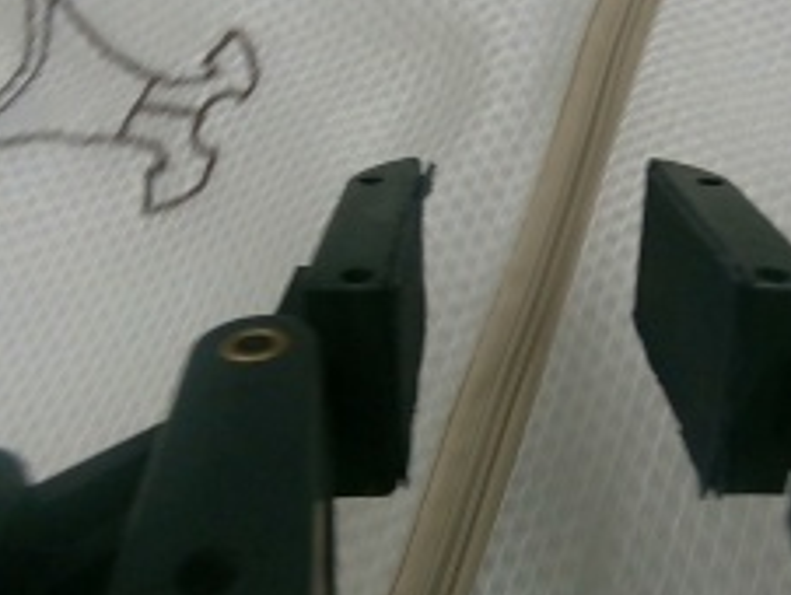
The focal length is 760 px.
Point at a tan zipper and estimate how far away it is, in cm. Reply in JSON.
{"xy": [474, 460], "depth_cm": 13.7}
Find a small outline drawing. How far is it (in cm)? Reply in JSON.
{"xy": [159, 127], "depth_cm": 18.0}
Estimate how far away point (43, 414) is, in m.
0.153
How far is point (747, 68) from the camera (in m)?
0.173
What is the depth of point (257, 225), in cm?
16.6
